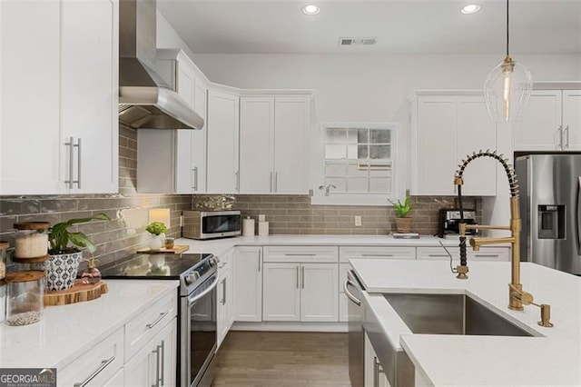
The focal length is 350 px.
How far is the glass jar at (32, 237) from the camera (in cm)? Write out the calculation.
Endpoints: (31, 221), (31, 258)
Real size ~ 15.1 cm
Size in pixels = 258 - 221 = 37 px
Depth = focal length * real size / size in pixels = 350 * 15.1 / 37 = 142.8 cm
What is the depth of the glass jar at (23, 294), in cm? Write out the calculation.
Endpoints: (25, 270), (25, 325)
Real size ~ 19.9 cm
Size in pixels = 325 - 270 = 55 px
Depth = focal length * real size / size in pixels = 350 * 19.9 / 55 = 126.6 cm
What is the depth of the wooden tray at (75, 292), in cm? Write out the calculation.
Endpoints: (43, 297), (107, 286)
Real size ~ 28.6 cm
Size in pixels = sqrt((107 - 43)**2 + (297 - 286)**2) = 65 px
Depth = focal length * real size / size in pixels = 350 * 28.6 / 65 = 154.0 cm
